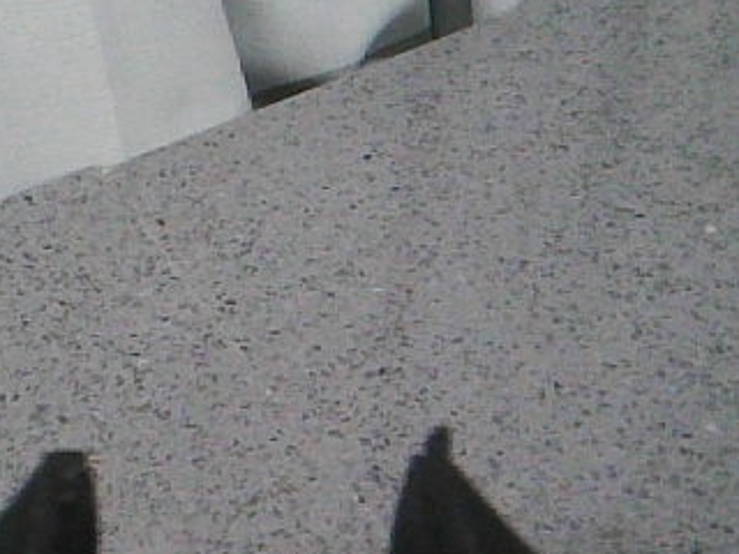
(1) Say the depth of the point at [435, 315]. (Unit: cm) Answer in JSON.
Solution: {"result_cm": 33.4}
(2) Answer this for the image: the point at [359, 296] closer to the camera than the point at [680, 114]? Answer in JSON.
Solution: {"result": true}
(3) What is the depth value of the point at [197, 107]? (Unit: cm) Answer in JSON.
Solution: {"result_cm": 39.3}
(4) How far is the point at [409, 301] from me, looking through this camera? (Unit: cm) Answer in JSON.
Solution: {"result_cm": 33.8}
